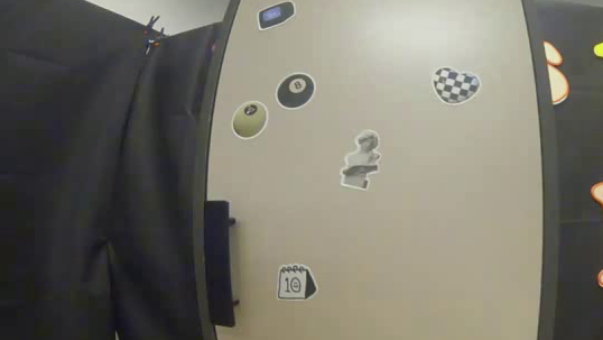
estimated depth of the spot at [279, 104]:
40 centimeters
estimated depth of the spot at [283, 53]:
41 centimeters
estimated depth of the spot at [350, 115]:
37 centimeters
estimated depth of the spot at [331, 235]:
35 centimeters
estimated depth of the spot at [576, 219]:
71 centimeters
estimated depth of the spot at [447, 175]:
32 centimeters
